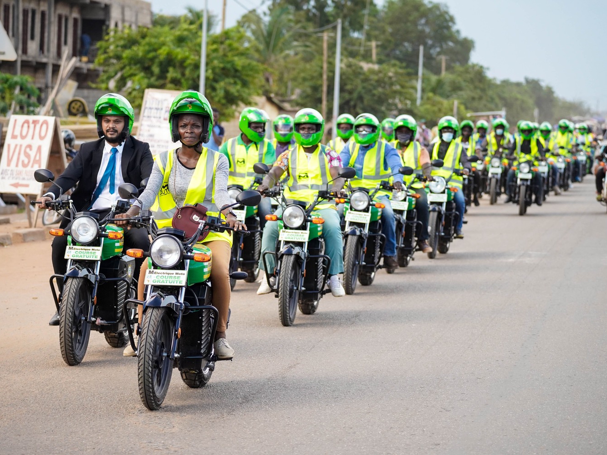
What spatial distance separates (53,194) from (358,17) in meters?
69.3

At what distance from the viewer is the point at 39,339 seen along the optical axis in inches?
303

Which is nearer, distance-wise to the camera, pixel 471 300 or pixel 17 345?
pixel 17 345

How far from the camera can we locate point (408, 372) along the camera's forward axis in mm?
6750

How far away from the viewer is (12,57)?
13.5 metres

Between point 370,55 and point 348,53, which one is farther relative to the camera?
point 370,55

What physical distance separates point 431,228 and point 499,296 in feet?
10.3

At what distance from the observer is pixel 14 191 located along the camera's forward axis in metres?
14.2

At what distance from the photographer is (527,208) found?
73.4 ft

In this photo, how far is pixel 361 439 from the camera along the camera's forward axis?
5.15 meters

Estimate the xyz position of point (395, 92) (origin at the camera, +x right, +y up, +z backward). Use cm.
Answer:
(475, 701, -4913)

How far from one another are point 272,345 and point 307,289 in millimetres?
1253

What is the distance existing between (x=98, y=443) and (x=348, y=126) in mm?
9503

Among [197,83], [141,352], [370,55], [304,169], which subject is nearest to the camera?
[141,352]

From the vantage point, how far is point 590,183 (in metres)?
35.1

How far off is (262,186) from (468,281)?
3.61m

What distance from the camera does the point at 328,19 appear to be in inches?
2881

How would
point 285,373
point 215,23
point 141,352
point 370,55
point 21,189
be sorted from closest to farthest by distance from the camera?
1. point 141,352
2. point 285,373
3. point 21,189
4. point 215,23
5. point 370,55

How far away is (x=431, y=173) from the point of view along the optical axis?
13.8 metres

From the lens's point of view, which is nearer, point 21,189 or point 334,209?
point 334,209

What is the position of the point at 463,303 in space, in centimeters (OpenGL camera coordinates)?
(167, -79, -986)

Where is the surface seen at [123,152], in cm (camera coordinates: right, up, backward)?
(-139, 58, -728)

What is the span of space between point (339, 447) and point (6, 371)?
2.78 meters
